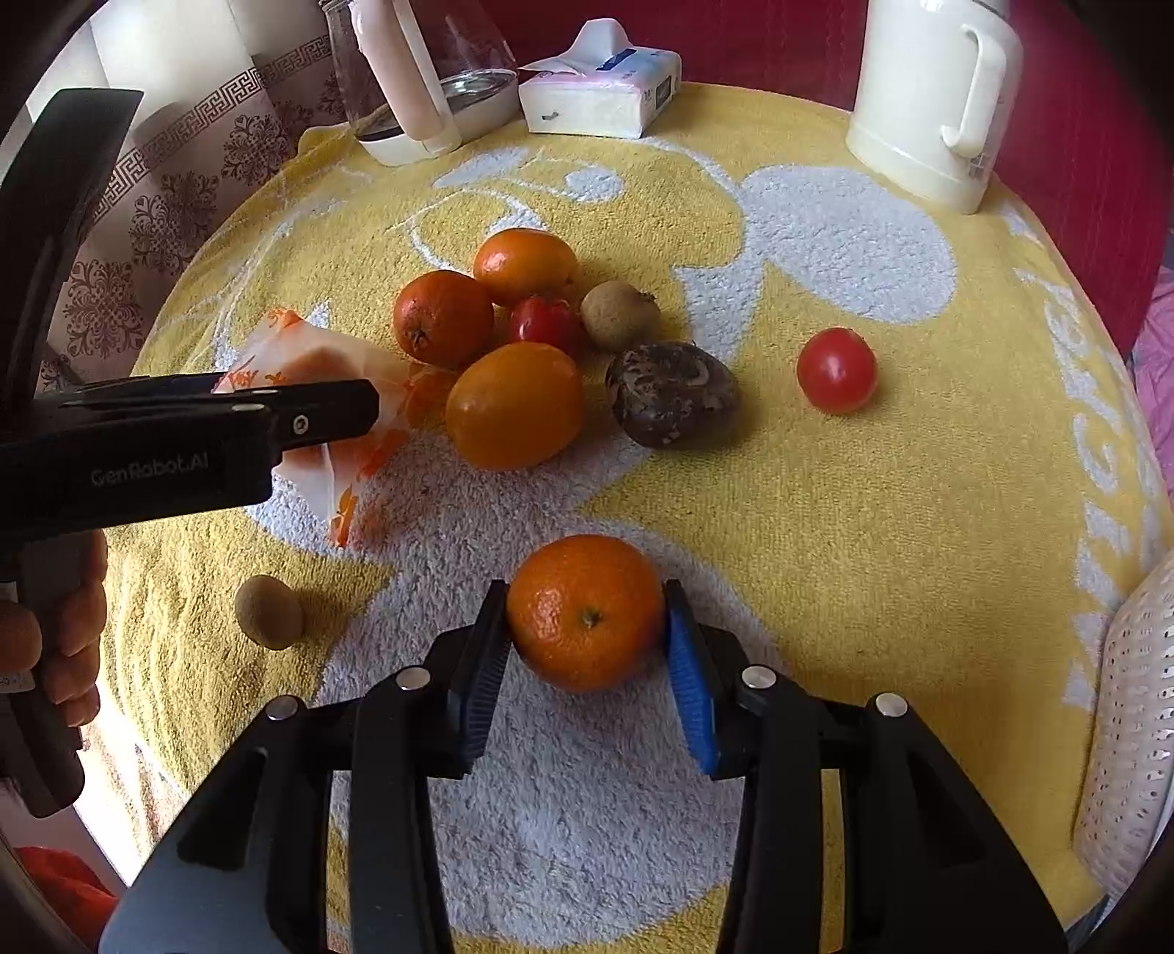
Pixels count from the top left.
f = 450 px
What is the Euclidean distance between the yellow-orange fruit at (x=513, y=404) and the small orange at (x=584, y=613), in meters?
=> 0.063 meters.
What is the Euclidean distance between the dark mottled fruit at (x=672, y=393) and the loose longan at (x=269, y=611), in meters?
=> 0.148 meters.
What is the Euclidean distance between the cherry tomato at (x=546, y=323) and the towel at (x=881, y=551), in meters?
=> 0.138 meters.
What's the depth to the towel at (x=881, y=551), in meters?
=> 0.123 meters.
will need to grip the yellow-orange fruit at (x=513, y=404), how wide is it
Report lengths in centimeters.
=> 4.4 centimeters.
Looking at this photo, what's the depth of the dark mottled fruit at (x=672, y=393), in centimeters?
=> 12.8 centimeters.
